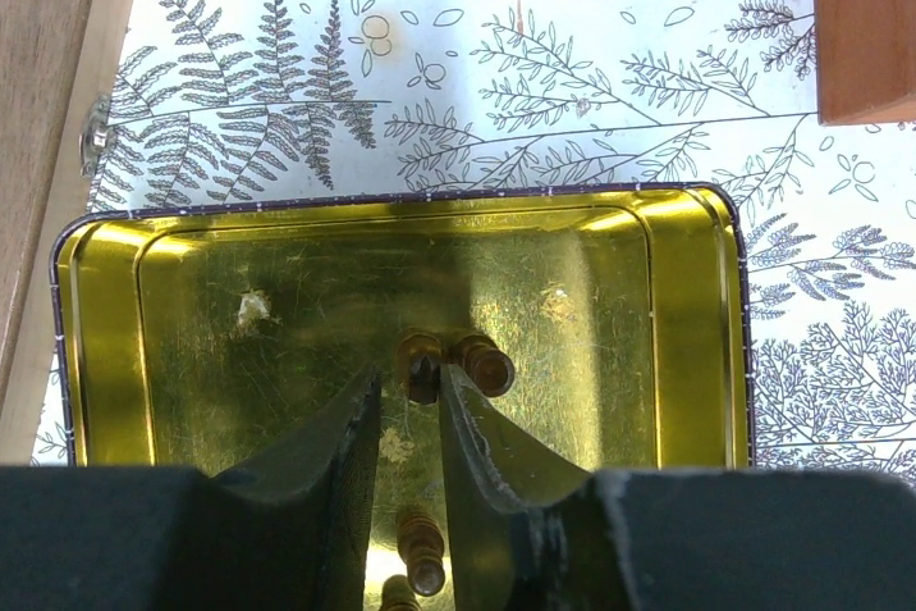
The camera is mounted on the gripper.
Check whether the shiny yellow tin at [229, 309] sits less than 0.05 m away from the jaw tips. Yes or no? no
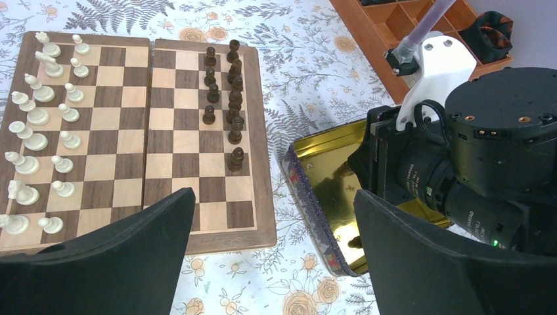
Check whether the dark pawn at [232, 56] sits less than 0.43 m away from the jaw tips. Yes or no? yes
